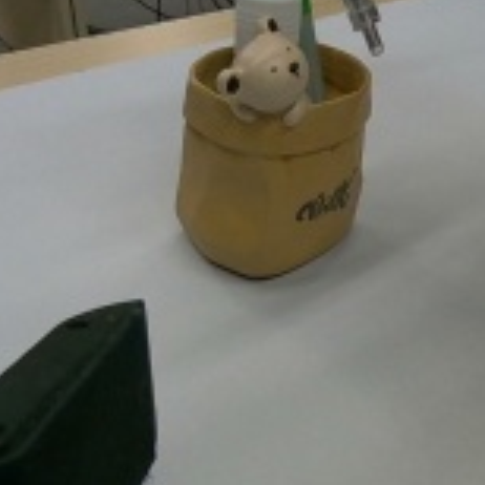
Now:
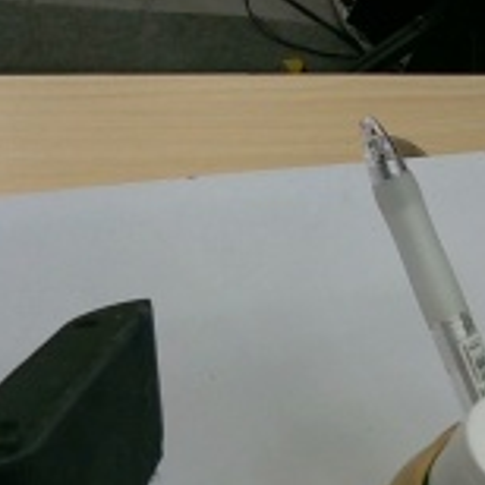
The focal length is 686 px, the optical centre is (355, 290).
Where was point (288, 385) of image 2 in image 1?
[172, 150]
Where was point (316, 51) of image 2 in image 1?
hidden
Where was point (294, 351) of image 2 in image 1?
[174, 135]
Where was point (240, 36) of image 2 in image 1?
hidden
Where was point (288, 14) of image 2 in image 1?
hidden
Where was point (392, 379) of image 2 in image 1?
hidden
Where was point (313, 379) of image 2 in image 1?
hidden
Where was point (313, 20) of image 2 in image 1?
hidden
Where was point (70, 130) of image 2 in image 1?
out of view
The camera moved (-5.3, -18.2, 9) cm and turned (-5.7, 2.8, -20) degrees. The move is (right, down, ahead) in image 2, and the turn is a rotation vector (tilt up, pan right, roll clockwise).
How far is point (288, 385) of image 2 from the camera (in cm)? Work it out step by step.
In image 1: (172, 150)
Lens distortion: small
Corrected for the turn = (172, 150) rotated by (5.7, -2.8, 20) degrees = (204, 13)
Parallax in y = 13 - 385 = -372 px
Pixels from centre = 13 - 290 = -277 px
Depth = (focal length · move down - pixels from centre · move ahead) / parallax = (686 · (-18.2) - (-277) · 9) / (-372) = (-12485.2 - (-2493)) / (-372) = -9992.2 / (-372) = 26.9 cm
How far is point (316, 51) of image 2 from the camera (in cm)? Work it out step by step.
In image 1: hidden, so can't triangulate
Estimated depth ≈ 168.8 cm
